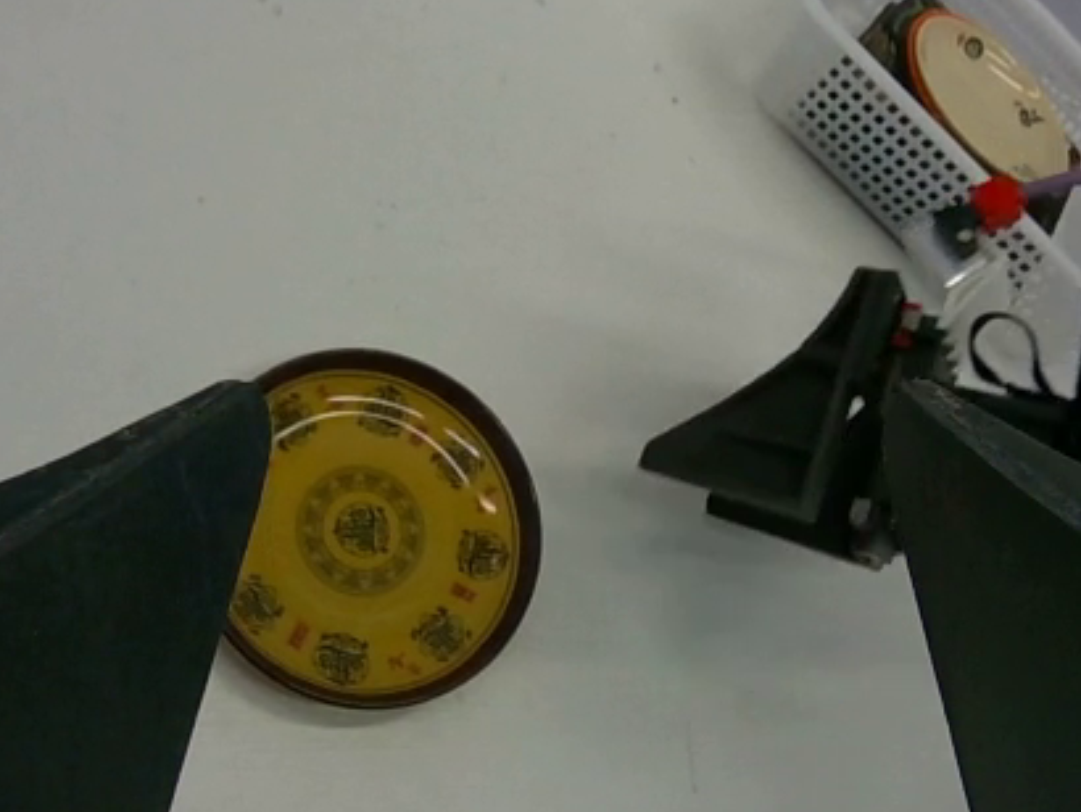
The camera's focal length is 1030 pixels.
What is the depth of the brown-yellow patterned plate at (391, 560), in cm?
42.9
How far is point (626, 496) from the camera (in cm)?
50.1
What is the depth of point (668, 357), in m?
0.56
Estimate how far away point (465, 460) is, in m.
0.46
